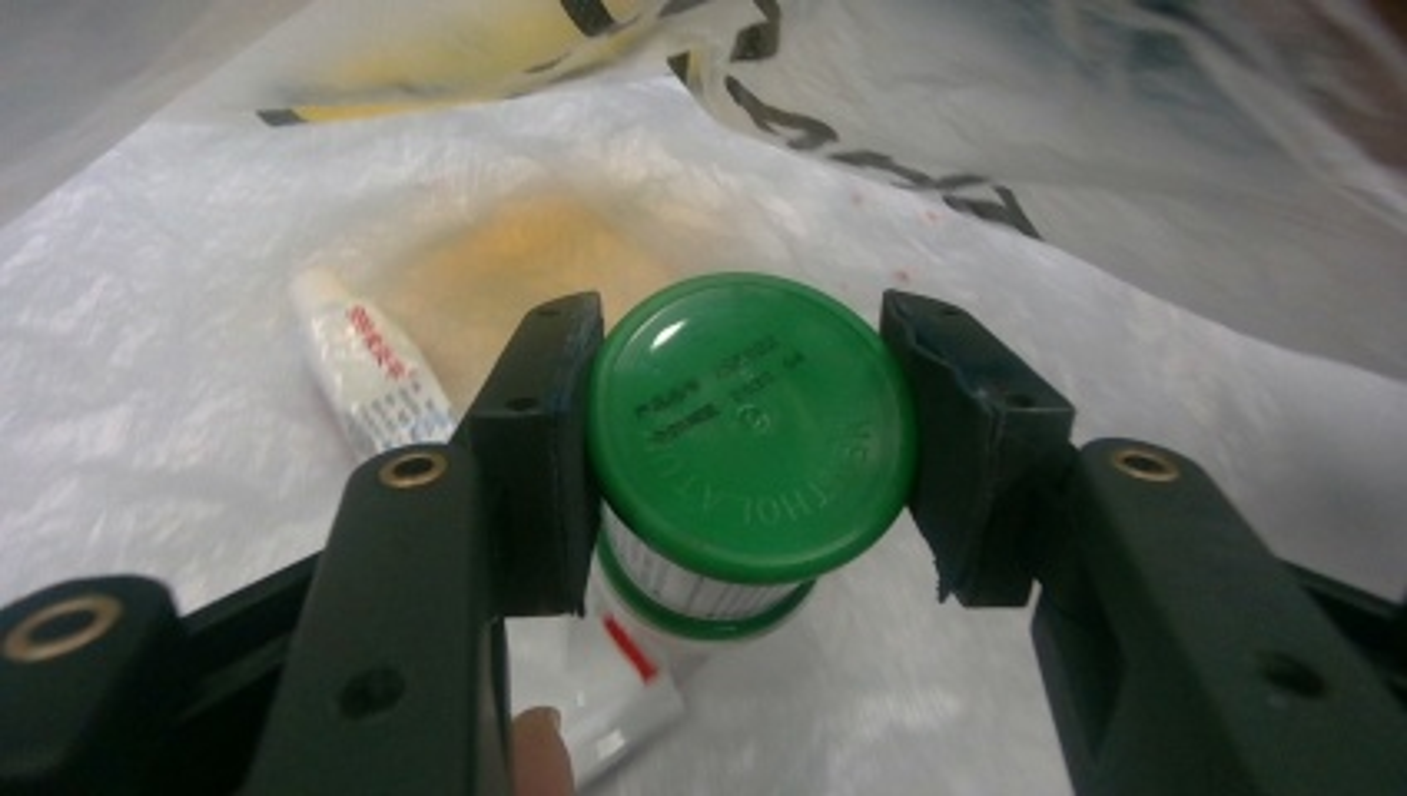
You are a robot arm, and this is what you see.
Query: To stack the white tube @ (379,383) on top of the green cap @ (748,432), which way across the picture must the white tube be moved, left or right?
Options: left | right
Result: right
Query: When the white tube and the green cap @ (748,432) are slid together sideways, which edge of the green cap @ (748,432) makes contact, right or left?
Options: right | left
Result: left
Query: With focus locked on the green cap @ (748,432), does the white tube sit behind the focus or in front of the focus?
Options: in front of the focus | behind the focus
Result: behind the focus
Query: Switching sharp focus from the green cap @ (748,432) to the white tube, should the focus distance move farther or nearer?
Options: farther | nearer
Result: farther
